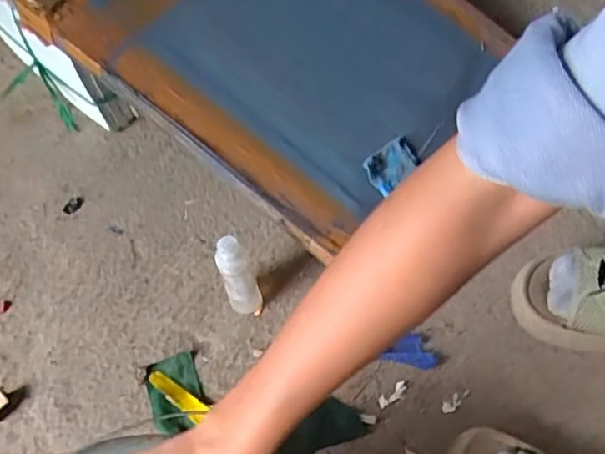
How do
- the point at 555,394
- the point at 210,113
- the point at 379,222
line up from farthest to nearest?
the point at 210,113 → the point at 555,394 → the point at 379,222

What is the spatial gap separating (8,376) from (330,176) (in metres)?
0.369

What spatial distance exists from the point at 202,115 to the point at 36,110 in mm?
305

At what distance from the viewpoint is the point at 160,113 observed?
650 millimetres

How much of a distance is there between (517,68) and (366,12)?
18.78 inches

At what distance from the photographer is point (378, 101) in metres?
0.710

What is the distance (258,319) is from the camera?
0.650 m

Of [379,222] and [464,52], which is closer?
[379,222]

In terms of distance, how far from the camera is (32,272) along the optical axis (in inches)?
27.56

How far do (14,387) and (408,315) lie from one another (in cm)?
45.8

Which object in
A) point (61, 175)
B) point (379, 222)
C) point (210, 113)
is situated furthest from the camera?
point (61, 175)

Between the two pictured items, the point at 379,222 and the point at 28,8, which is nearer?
the point at 379,222

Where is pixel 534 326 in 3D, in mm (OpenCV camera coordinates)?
(223, 96, 610)

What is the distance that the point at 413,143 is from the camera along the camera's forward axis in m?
0.701

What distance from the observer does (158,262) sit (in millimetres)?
689

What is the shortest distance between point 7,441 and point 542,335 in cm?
50.7

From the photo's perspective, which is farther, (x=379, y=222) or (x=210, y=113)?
(x=210, y=113)

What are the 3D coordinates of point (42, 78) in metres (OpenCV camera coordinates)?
(-0.322, -0.185, 0.819)

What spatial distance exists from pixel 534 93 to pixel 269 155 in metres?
0.404

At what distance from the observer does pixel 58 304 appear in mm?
676

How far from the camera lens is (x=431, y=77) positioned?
745 millimetres

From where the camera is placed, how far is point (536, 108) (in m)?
0.268

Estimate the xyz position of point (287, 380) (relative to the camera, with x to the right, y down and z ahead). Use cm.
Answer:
(-0.8, 8.3, 35.2)
